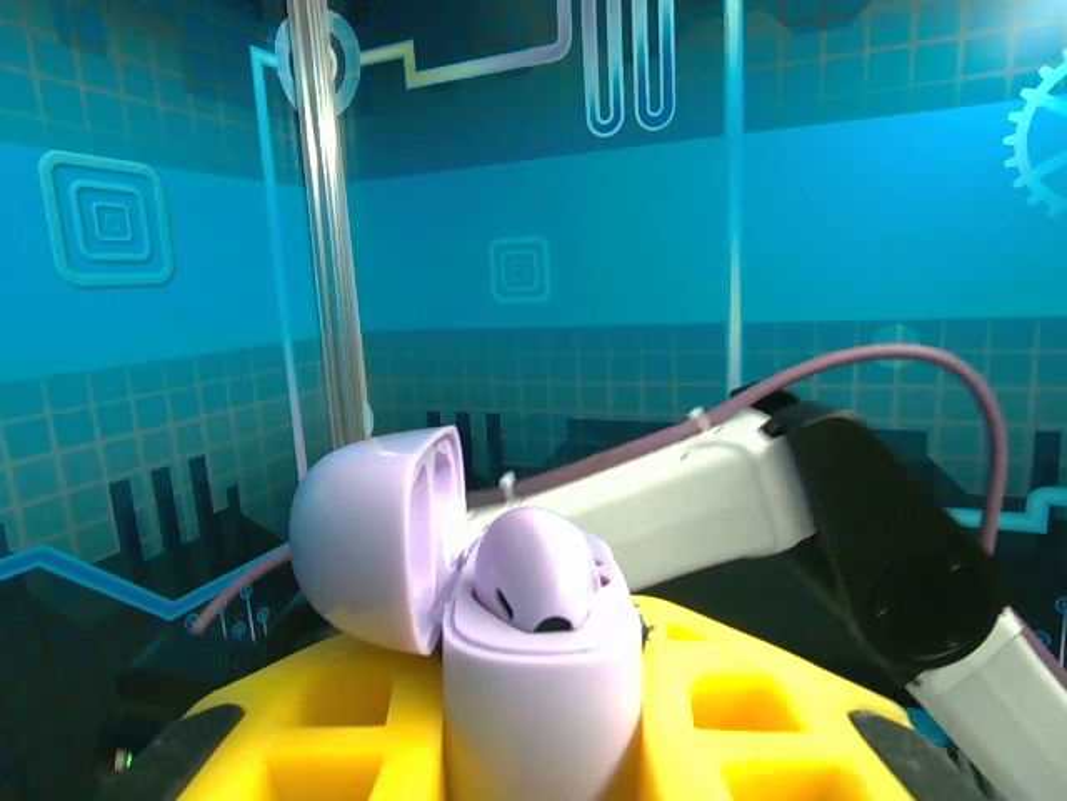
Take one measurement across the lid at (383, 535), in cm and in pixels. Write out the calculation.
Actual size ≈ 2.3 cm
Opposite edges: (366, 442), (406, 652)
Size in the image = √((406 − 366)² + (652 − 442)²) = 214 px
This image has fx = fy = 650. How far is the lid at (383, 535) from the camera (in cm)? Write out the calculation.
Distance = focal length × actual size / size in the image = 650 × 2.3 / 214 = 7.0 cm
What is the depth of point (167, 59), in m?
0.641
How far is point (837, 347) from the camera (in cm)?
65.0
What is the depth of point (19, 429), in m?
0.528
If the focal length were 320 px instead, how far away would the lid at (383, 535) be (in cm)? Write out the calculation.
Distance = focal length × actual size / size in the image = 320 × 2.3 / 214 = 3.4 cm
